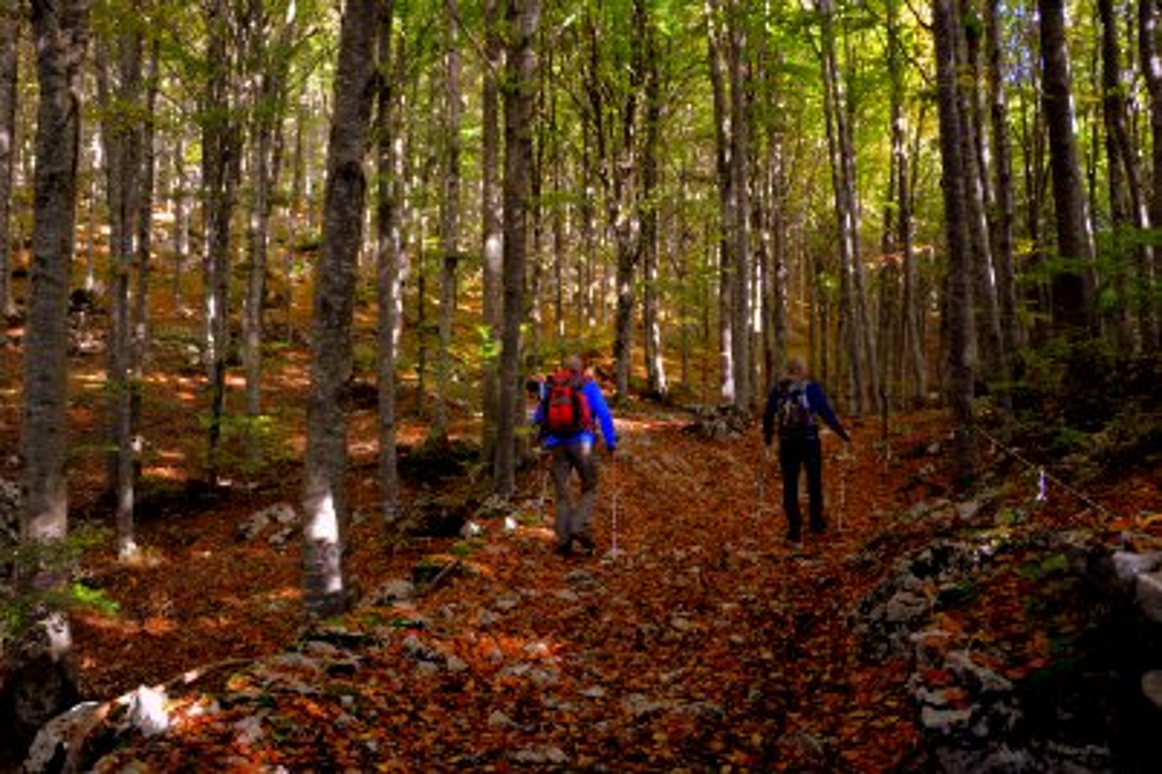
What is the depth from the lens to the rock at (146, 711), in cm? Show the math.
Opposite edges: (148, 686), (148, 737)
True size across the line of sight ≈ 26.7 cm
Size in pixels = 737 - 686 = 51 px
Focal length ≈ 830 px
Distance = focal length · true size / size in pixels = 830 · 26.7 / 51 = 434.5 cm
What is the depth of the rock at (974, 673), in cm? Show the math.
Opposite edges: (948, 652), (1006, 691)
True size across the line of sight ≈ 33.9 cm
Size in pixels = √((1006 - 948)² + (691 - 652)²) = 70 px
Distance = focal length · true size / size in pixels = 830 · 33.9 / 70 = 402.0 cm
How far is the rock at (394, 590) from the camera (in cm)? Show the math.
Opposite edges: (374, 596), (415, 588)
True size across the line of sight ≈ 37.9 cm
Size in pixels = √((415 - 374)² + (596 - 588)²) = 42 px
Distance = focal length · true size / size in pixels = 830 · 37.9 / 42 = 749.0 cm
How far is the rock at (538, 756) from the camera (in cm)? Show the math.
Opposite edges: (509, 755), (567, 755)
True size across the line of sight ≈ 31.8 cm
Size in pixels = 567 - 509 = 58 px
Distance = focal length · true size / size in pixels = 830 · 31.8 / 58 = 455.1 cm
